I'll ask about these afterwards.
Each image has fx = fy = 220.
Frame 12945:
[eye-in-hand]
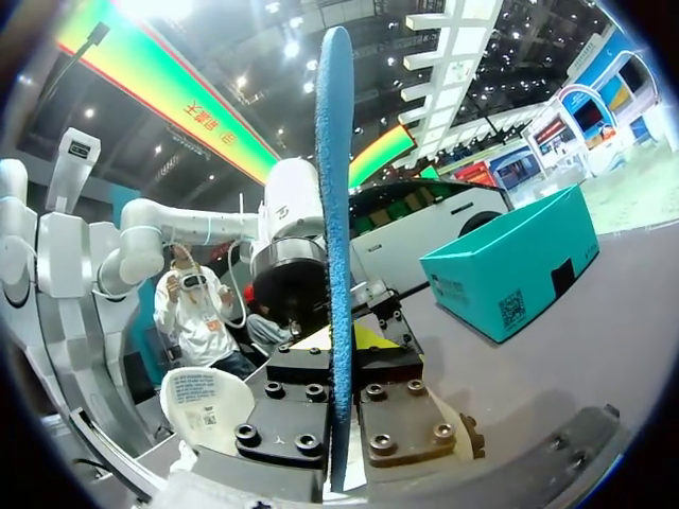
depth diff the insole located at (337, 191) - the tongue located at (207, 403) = -0.02 m
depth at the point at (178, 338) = 1.00 m
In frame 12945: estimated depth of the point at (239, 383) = 0.12 m
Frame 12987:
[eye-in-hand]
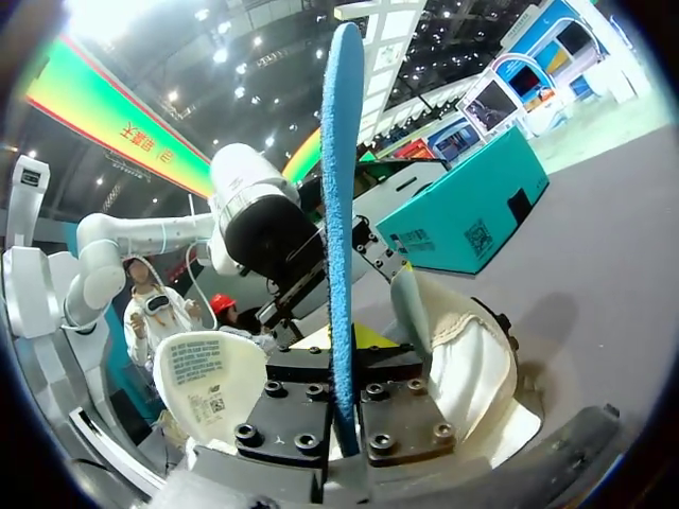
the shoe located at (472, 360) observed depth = 0.07 m
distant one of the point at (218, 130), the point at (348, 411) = the point at (218, 130)
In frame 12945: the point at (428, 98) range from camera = 5.87 m
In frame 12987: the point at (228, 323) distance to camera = 1.57 m
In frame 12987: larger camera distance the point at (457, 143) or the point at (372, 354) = the point at (457, 143)
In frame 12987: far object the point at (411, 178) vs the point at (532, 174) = the point at (411, 178)
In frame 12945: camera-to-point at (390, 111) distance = 6.29 m
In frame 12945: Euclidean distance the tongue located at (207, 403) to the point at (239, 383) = 0.03 m
